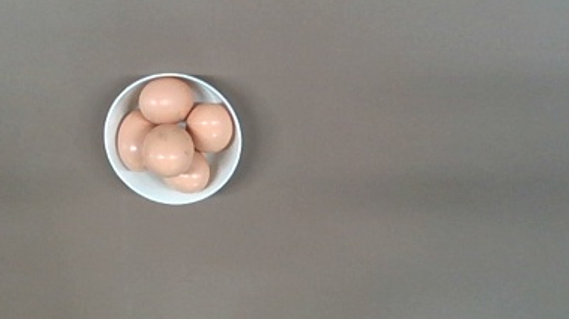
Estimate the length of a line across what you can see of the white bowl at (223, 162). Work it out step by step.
Real span ≈ 11.8 cm
Edge pixels: (105, 139), (241, 139)
Span in the image = 241 - 105 = 136 px
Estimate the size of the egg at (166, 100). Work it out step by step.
Real span ≈ 4.4 cm
Edge pixels: (140, 100), (192, 100)
Span in the image = 192 - 140 = 52 px
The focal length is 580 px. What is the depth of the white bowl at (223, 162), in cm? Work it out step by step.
Distance from the camera = focal length · real span / span in the image = 580 · 11.8 / 136 = 50.3 cm
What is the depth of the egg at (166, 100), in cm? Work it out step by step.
Distance from the camera = focal length · real span / span in the image = 580 · 4.4 / 52 = 49.1 cm
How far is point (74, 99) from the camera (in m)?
0.54
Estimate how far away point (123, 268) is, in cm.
59.6
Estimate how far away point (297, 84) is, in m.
0.52
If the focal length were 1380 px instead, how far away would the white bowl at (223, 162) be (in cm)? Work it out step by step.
Distance from the camera = focal length · real span / span in the image = 1380 · 11.8 / 136 = 119.7 cm
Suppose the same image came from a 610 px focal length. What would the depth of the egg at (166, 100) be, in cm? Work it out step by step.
Distance from the camera = focal length · real span / span in the image = 610 · 4.4 / 52 = 51.6 cm
